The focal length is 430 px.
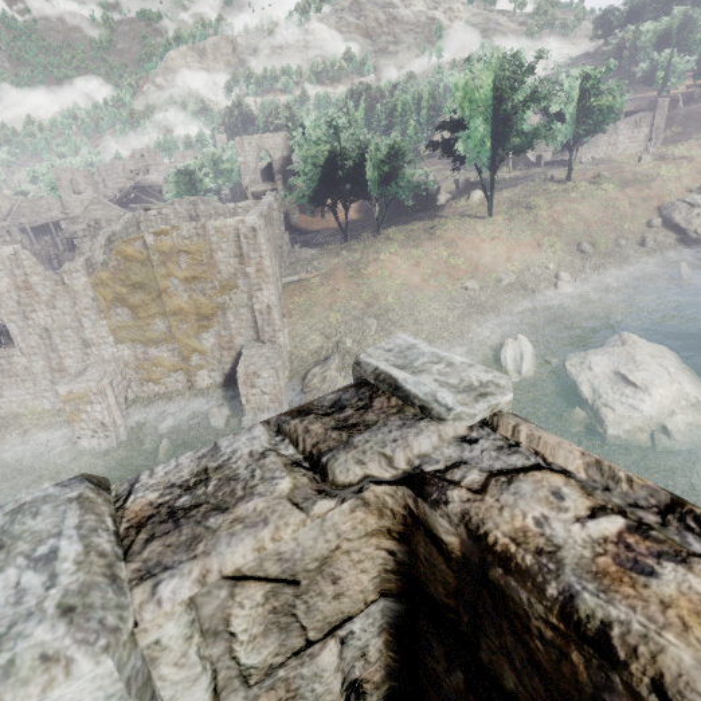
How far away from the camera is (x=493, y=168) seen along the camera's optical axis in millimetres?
34273

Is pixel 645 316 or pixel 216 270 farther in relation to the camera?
pixel 645 316

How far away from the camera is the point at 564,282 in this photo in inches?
1231

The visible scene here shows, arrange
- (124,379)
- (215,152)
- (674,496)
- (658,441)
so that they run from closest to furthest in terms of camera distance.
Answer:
(674,496) < (658,441) < (124,379) < (215,152)

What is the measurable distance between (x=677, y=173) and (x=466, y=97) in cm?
2116

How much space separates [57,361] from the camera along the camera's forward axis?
24453mm

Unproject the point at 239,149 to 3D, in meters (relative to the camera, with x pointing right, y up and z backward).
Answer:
(-12.78, 23.09, -47.63)

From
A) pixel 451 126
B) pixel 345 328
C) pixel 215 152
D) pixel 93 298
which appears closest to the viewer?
pixel 93 298

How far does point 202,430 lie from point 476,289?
820 inches

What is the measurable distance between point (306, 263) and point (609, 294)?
23.0 meters

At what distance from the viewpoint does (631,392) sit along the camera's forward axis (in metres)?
19.8

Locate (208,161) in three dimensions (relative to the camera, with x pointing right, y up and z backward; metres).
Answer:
(-19.30, 25.69, -56.27)

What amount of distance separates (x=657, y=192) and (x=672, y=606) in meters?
46.6

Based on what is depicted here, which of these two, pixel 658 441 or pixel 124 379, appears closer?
pixel 658 441

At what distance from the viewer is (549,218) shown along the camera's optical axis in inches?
1387

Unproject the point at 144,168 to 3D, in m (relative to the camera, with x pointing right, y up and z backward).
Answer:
(-34.92, 30.86, -69.68)

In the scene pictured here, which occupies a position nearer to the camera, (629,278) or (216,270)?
(216,270)

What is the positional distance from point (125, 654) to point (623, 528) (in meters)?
0.82

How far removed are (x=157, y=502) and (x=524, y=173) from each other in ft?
189

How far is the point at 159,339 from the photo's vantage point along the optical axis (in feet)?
79.9

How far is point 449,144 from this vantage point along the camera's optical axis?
36803 millimetres

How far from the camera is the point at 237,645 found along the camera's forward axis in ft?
2.66

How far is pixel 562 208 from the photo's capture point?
36.1 meters
